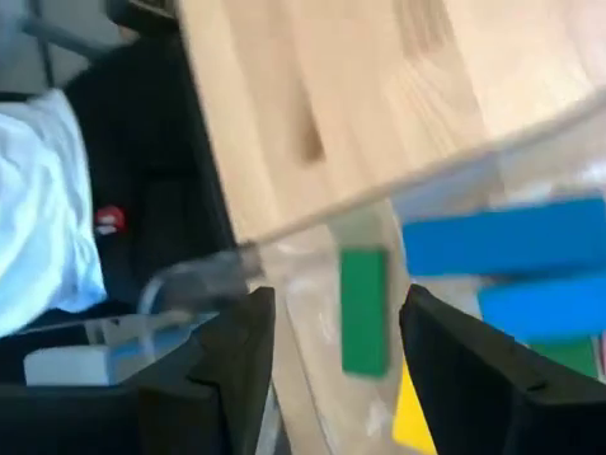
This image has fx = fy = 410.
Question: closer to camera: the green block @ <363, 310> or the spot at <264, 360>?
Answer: The spot at <264, 360> is closer to the camera.

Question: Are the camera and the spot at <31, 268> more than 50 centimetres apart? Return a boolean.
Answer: True

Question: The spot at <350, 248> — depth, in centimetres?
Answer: The depth is 24 centimetres.

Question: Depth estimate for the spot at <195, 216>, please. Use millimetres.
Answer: Maybe 614 millimetres.

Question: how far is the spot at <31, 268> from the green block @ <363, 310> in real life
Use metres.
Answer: Around 0.62 metres, point to point.

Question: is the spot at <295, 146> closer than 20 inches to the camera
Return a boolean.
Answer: True

